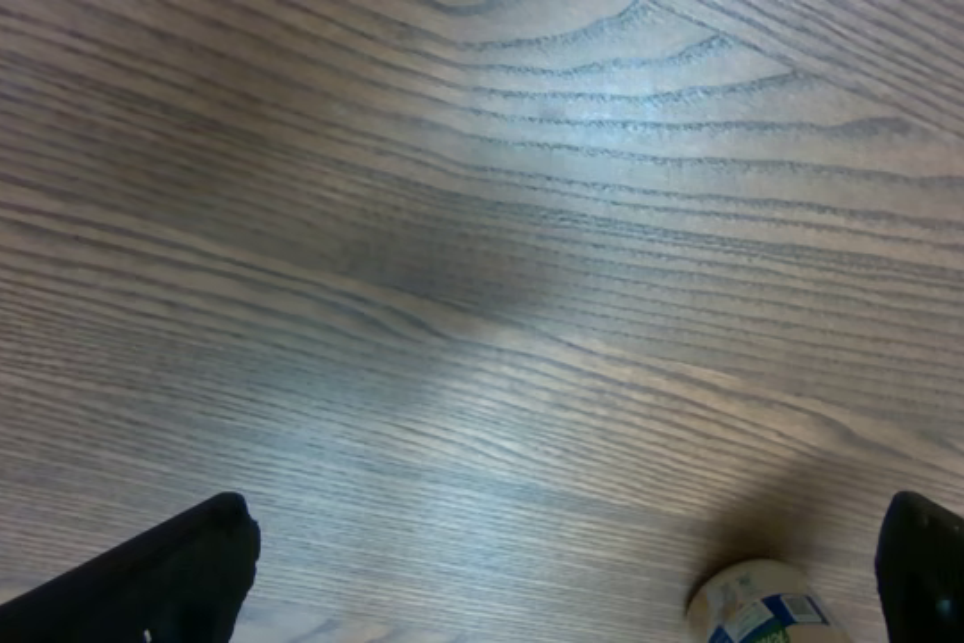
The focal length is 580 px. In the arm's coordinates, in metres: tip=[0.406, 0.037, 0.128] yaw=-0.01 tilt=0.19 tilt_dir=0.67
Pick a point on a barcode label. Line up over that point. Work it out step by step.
Barcode label: pixel (798, 606)
Going straight down, the gripper lands at: (483, 294)
Error right in the image ≈ 0.135 m
Error up in the image ≈ -0.140 m
Image right, in the arm's axes = (cos(yaw), sin(yaw)) = (cos(-0.01), sin(-0.01)) = (1.000, -0.010)
Image up, in the arm's axes = (-sin(yaw), cos(yaw)) = (0.010, 1.000)
Move = error right · image right + error up · image up = 0.135 · (1.000, -0.010) + (-0.140) · (0.010, 1.000) = (0.134, -0.141) m
New position = tip + move = (0.406, 0.037) + (0.134, -0.141) = (0.540, -0.104) m
Distance to move = √(0.134² + (-0.141)²) = 0.195 m
Lined up to begin with (within 0.02 m)? 0.195 ≥ 0.02, so no
